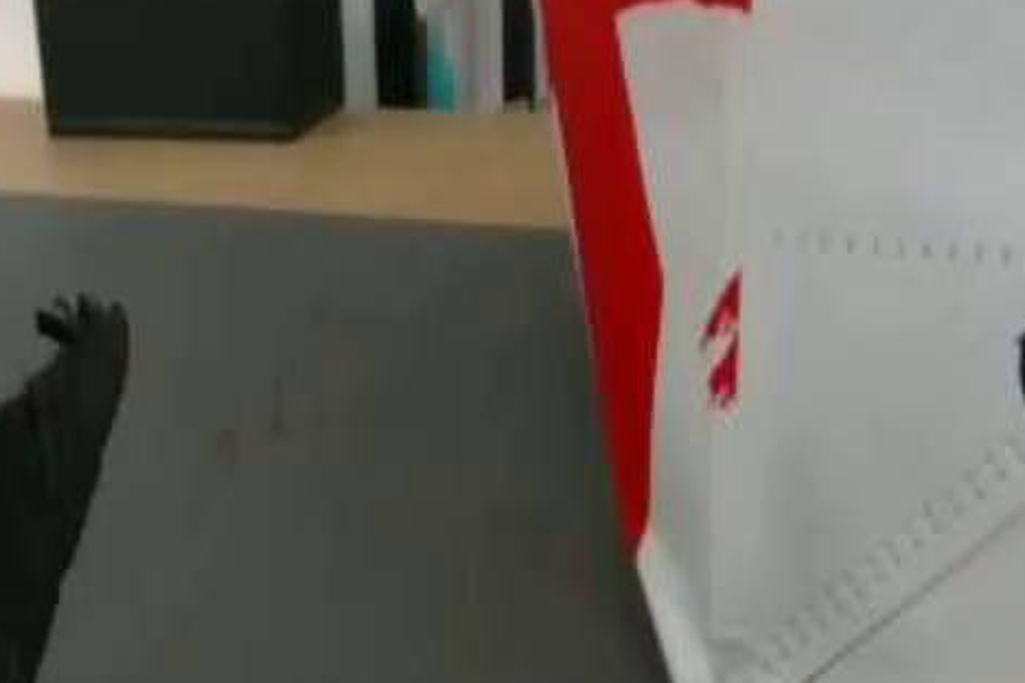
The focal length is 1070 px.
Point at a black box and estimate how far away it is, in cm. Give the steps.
Location: (163, 42)
Edges: (40, 43), (340, 43)
Apparent size = 340 - 40 = 300 px
Physical size ~ 22.5 cm
Distance = focal length * physical size / apparent size = 1070 * 22.5 / 300 = 80.2 cm
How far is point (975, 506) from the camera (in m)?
0.236
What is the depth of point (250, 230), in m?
0.630
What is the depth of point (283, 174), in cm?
72.2
